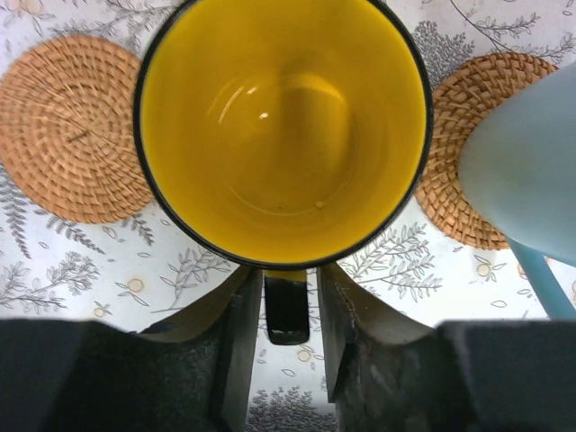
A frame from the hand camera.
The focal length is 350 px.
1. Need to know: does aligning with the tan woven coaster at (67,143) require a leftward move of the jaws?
yes
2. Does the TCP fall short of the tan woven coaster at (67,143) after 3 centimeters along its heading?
yes
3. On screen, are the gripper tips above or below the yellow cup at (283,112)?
Below.
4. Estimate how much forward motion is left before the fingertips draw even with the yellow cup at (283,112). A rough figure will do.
Approximately 7 centimeters.
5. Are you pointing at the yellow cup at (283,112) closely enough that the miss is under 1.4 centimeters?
no
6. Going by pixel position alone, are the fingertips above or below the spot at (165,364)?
Above.
